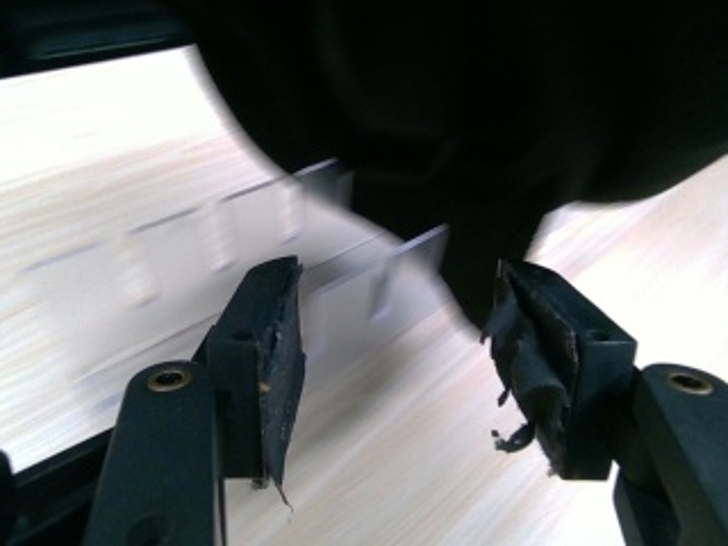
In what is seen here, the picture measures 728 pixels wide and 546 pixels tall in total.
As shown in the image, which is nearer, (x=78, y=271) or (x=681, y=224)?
(x=78, y=271)

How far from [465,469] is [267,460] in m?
0.160

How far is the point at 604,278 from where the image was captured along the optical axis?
31.8 cm

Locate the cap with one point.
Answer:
(513, 103)

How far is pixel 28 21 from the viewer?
3.138 ft

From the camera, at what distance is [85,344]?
21.3 centimetres

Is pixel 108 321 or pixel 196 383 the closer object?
pixel 196 383

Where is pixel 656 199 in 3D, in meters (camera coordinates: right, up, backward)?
(0.235, 0.060, -0.399)

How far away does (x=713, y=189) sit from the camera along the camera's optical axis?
16.56 inches

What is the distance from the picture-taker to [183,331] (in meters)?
0.241

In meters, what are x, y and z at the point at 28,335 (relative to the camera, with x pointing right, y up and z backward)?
(-0.163, -0.030, -0.236)

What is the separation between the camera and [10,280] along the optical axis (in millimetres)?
258

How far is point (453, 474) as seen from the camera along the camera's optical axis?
21.3 cm

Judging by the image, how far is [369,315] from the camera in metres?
0.222

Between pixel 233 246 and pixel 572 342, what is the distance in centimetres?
17.7

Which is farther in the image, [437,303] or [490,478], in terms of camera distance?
[437,303]

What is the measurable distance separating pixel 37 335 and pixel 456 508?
0.689 ft

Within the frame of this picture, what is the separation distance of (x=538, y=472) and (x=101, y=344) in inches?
8.00
